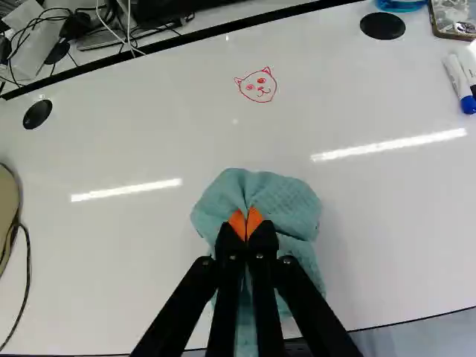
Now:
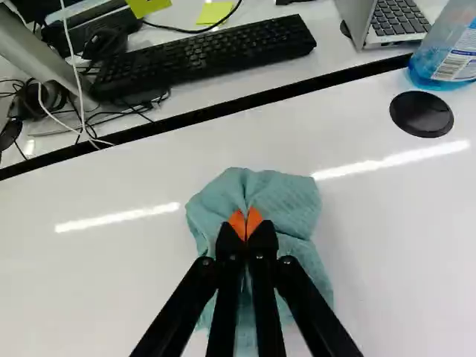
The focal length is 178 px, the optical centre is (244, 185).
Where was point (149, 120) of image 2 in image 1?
[178, 34]
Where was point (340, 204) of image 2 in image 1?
[317, 78]
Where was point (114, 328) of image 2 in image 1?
[157, 155]
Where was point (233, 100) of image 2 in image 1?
[244, 19]
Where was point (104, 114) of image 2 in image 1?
[143, 29]
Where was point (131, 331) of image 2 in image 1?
[169, 155]
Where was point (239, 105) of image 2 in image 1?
[247, 22]
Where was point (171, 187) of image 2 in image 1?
[196, 75]
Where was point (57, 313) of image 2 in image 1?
[112, 153]
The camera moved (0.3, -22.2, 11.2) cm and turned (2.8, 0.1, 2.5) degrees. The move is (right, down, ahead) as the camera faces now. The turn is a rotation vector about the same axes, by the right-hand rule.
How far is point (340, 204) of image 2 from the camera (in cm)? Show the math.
Same point in image 1: (317, 78)
Lens distortion: small
With the camera's turn undone = (317, 78) rotated by (-2.8, -0.1, -2.5) degrees = (310, 87)
Disparity in y = 87 - 204 = -117 px
Pixels from centre = 87 - 185 = -98 px
Depth = (focal length * move down - pixels from centre * move ahead) / disparity = (178 * (-22.2) - (-98) * 11.2) / (-117) = (-3951.6 - (-1097.6)) / (-117) = -2854 / (-117) = 24.4 cm
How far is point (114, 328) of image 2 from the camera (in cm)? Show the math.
Same point in image 1: (157, 155)
Lens distortion: small
With the camera's turn undone = (157, 155) rotated by (-2.8, -0.1, -2.5) degrees = (156, 168)
Disparity in y = 168 - 328 = -160 px
Pixels from centre = 168 - 185 = -17 px
Depth = (focal length * move down - pixels from centre * move ahead) / disparity = (178 * (-22.2) - (-17) * 11.2) / (-160) = (-3951.6 - (-190.4)) / (-160) = -3761.2 / (-160) = 23.5 cm
